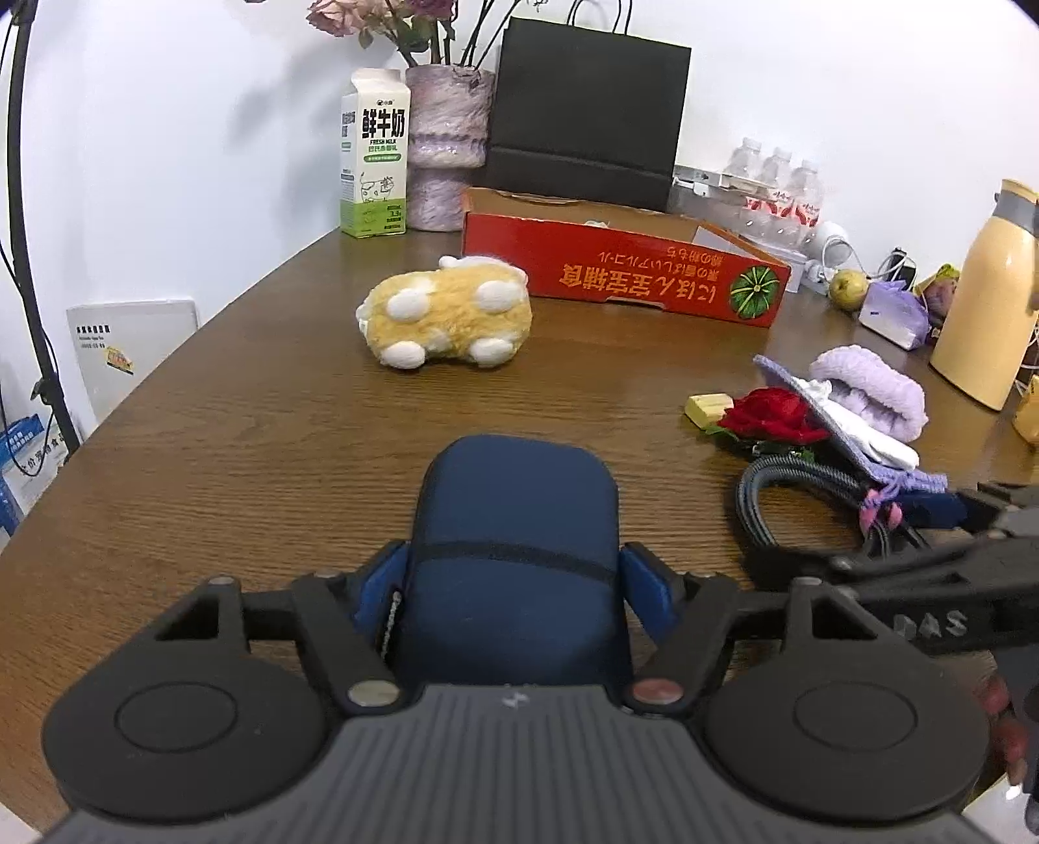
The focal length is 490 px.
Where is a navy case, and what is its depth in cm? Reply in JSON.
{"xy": [517, 518], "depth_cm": 14.4}
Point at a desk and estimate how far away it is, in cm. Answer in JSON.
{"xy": [260, 421], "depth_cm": 22.8}
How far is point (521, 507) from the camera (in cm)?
14.8
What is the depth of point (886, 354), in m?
0.491
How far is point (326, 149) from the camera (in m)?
0.644
